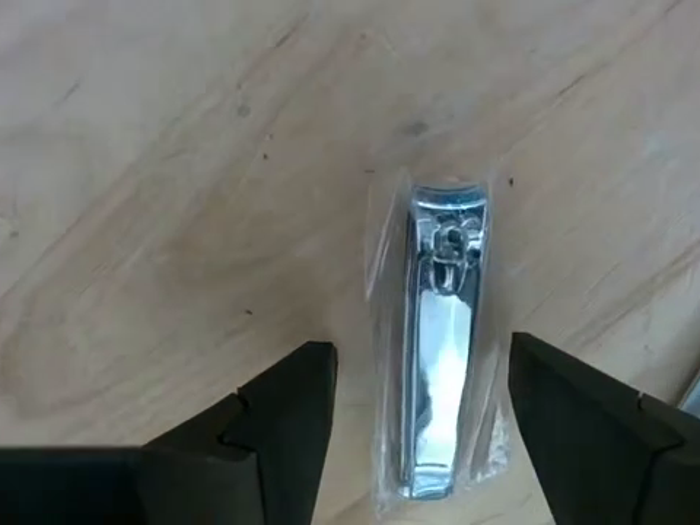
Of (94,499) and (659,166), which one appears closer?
(94,499)

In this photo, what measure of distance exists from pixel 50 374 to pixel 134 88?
0.200ft

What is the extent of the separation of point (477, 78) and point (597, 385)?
54 mm

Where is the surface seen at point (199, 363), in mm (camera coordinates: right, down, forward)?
(-30, 20, 97)

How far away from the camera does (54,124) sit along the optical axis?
0.257ft

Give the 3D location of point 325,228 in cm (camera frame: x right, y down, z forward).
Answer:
(-0.4, -0.6, 8.5)

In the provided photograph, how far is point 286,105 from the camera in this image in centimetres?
7.7

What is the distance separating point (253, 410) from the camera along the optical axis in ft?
0.224

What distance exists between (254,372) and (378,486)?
0.043 metres

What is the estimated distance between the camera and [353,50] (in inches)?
2.88

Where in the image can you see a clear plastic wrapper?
(441, 343)

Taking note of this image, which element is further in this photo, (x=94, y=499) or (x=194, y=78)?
(x=194, y=78)

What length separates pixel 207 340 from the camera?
94mm

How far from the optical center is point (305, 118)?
77mm

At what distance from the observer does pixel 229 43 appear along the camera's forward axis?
0.240 ft

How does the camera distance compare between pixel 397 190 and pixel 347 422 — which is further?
pixel 347 422

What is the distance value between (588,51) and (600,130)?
13 mm

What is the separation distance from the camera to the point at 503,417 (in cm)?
10.4
